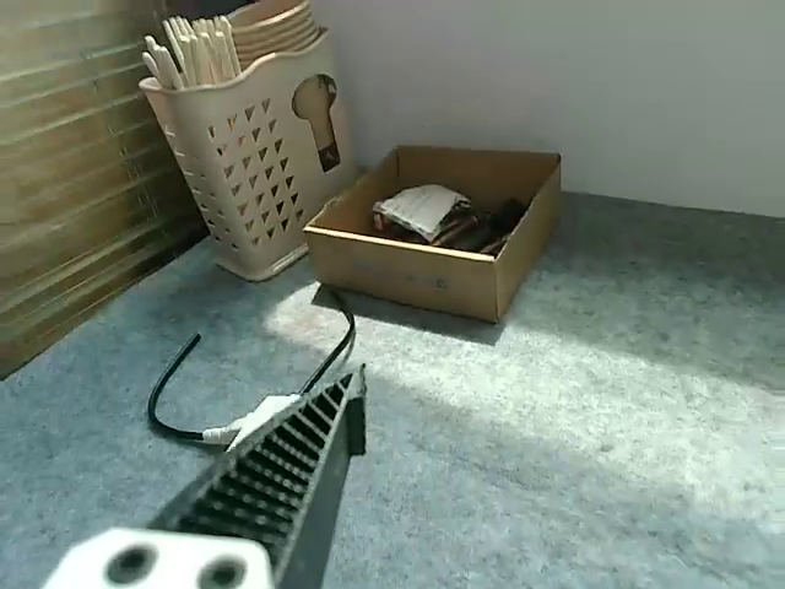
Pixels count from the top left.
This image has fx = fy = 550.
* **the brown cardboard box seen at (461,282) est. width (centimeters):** 18.1
